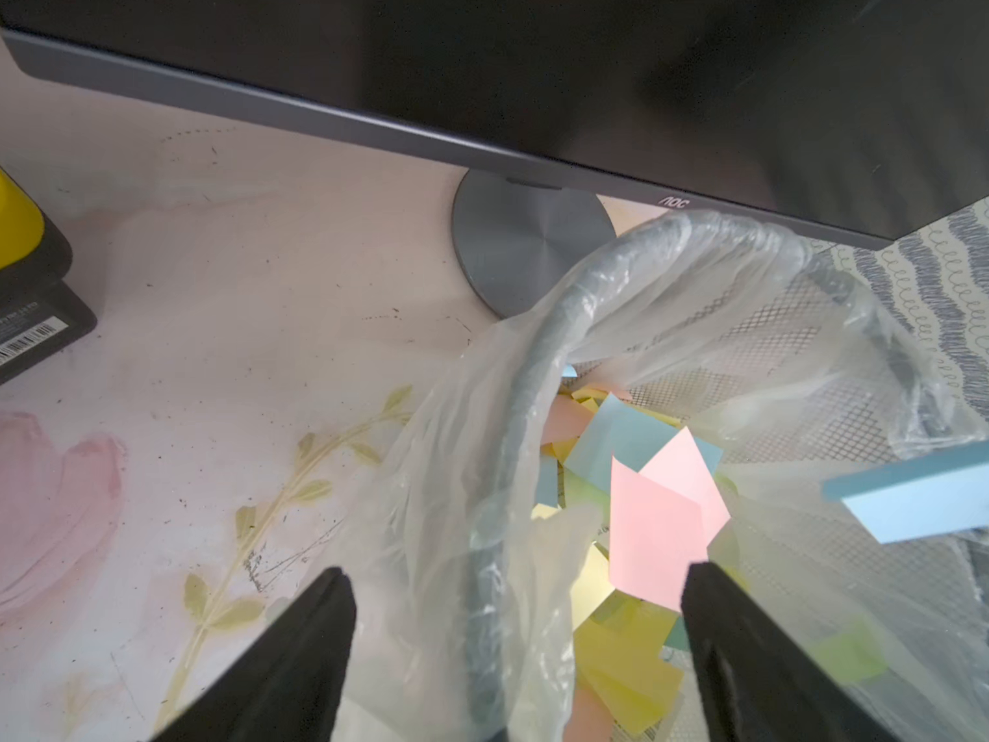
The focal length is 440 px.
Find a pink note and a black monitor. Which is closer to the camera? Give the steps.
Pink note: at (660, 540), depth: about 20.6 cm
Black monitor: at (828, 99), depth: about 23.0 cm
Compare the depths: 20.6 < 23.0
Answer: pink note
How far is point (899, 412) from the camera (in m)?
0.195
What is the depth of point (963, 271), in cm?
56.2
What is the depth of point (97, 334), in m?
0.285
